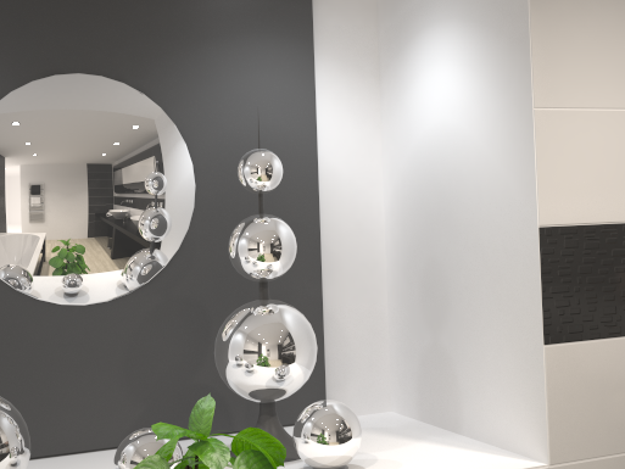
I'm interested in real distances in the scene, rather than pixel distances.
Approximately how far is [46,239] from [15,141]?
0.87ft

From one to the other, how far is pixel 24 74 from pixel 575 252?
1.50 meters

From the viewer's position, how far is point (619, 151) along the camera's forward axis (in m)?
2.60

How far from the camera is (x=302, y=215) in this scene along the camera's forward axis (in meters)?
3.18

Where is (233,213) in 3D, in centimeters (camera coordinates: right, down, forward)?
(-22, -6, 310)

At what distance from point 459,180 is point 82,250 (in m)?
1.01

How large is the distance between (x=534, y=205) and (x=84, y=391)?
50.9 inches

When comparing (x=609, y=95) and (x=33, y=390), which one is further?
(x=33, y=390)

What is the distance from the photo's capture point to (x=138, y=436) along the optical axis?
7.87 feet

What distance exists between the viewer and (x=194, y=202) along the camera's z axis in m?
3.06

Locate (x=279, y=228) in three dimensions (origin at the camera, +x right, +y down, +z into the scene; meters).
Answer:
(-0.08, -0.02, 2.75)

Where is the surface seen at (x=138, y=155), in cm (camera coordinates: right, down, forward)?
(-47, -22, 296)

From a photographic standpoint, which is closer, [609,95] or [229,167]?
[609,95]

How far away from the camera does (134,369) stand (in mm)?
3000

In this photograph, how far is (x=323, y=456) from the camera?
252 cm

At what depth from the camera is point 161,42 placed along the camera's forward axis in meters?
3.02

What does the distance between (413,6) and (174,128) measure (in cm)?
76

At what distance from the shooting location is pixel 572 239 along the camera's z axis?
8.37 feet

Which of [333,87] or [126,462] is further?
[333,87]

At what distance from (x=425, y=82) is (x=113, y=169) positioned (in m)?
0.89

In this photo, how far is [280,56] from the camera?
3149 mm

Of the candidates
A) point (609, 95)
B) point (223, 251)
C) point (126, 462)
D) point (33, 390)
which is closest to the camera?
point (126, 462)

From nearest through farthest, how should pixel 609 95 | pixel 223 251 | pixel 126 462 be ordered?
pixel 126 462 < pixel 609 95 < pixel 223 251
